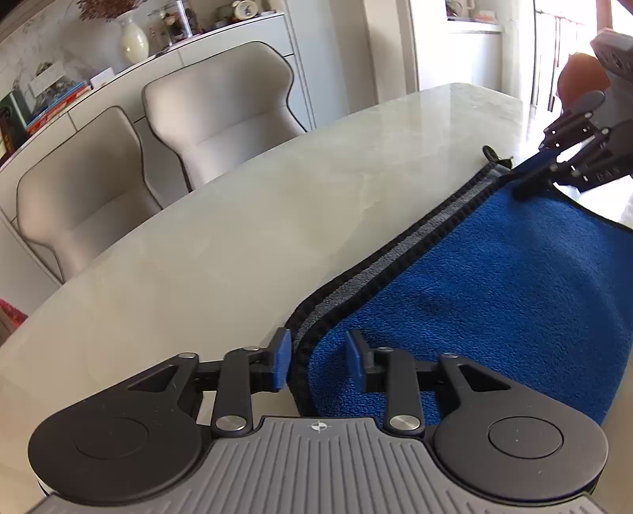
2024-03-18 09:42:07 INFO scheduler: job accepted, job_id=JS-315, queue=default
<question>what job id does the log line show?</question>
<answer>JS-315</answer>
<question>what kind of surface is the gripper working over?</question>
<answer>a glossy, cream-coloured table</answer>
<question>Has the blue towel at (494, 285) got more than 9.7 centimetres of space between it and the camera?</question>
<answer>Yes.</answer>
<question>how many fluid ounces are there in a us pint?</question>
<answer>there are 16 us fluid ounces in a us pint.</answer>
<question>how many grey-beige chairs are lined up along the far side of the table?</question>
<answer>two</answer>
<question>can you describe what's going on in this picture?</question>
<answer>two robot grippers are at a shiny table with a blue cloth edged in black, with chairs and a white cabinet in the background.</answer>
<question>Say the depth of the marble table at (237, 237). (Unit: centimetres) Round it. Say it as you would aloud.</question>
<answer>Twenty-six centimetres.</answer>
